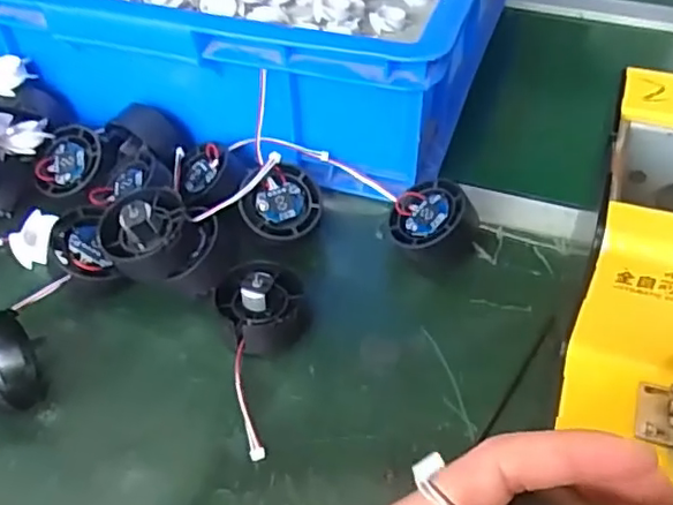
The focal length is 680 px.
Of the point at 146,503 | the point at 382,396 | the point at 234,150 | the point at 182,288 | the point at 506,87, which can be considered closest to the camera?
the point at 146,503

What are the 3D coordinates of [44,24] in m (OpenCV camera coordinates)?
(-0.194, -0.152, 0.460)

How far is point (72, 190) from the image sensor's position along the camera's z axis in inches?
18.58

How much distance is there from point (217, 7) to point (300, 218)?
321mm

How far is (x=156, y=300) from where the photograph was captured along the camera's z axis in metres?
0.426

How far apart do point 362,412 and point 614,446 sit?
0.607ft

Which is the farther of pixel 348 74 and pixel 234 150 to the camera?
pixel 234 150

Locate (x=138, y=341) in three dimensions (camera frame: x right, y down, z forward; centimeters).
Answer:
(-11.7, 5.3, 40.8)

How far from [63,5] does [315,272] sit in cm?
23.4

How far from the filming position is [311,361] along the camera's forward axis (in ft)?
1.273

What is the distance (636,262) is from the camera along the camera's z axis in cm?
24.4

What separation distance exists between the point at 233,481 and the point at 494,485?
17.7cm

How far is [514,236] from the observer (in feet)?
1.460

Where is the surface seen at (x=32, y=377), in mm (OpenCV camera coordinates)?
(-169, 70, 384)

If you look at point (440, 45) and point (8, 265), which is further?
point (8, 265)

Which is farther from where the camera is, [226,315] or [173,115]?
[173,115]

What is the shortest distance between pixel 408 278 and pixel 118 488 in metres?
0.205

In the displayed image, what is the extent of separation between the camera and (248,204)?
436 millimetres

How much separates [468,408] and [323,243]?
0.509ft

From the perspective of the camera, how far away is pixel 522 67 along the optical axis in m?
1.088

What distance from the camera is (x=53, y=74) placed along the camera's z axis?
1.692 feet

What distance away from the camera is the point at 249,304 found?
1.273 feet

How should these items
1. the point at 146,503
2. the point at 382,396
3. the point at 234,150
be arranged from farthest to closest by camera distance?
the point at 234,150 > the point at 382,396 > the point at 146,503
